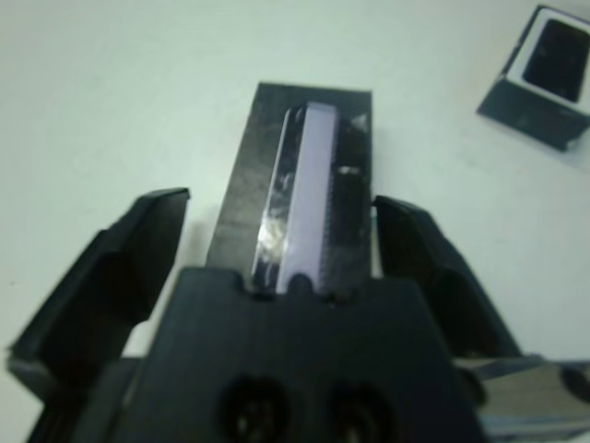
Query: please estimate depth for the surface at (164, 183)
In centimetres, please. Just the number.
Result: 13.8
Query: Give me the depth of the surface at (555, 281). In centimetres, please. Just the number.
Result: 11.0
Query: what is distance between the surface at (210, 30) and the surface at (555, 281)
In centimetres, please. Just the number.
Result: 25.1
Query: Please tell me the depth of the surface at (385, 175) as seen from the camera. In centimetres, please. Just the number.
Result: 13.7
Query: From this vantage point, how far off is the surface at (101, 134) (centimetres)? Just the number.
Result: 15.5
